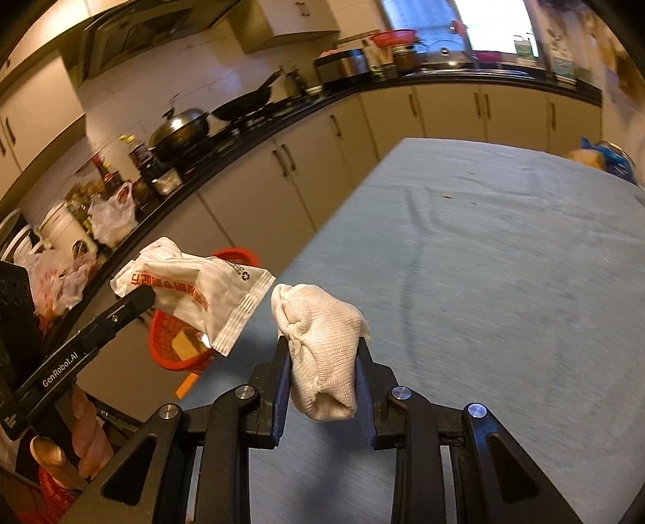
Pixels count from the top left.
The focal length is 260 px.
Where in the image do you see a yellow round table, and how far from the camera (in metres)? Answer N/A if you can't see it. N/A
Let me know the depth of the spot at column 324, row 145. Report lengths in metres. ~1.171 metres.
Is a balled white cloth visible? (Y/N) Y.
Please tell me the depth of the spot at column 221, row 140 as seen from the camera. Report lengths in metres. ~1.026 metres.
